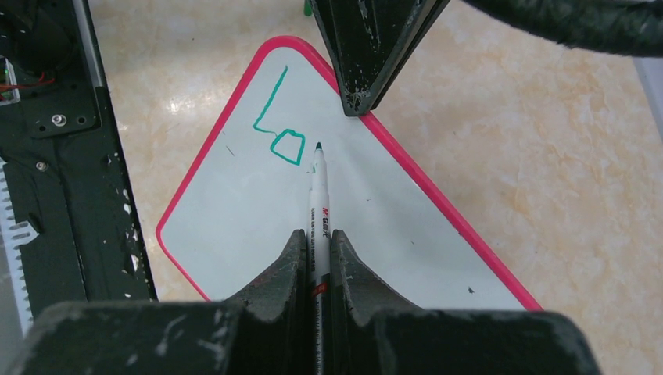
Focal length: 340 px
### Tell me the distance between the camera and point <545, 51>. Measure in cm. Format: JSON
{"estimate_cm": 47.1}

### What distance separates point <373, 33> from the camera, in cm? Format: JSON
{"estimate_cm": 15.0}

### Looking at this photo, what's the depth of point <127, 333>, in cm? Format: JSON
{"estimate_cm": 3.1}

### How far into the scene is point <460, 228>, counting from the camera, in cm? Format: JSON
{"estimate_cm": 18.7}

### Quick check: how far is point <545, 51> from point <560, 258>, in cm? Format: JSON
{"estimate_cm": 28.8}

### Please report how much more distance separates the camera from point <560, 258> than from point <94, 170>. Measure in cm. Format: JSON
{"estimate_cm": 6.1}

### Does point <566, 234> sit beyond the 80 centimeters mark from the camera? Format: JSON
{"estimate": false}

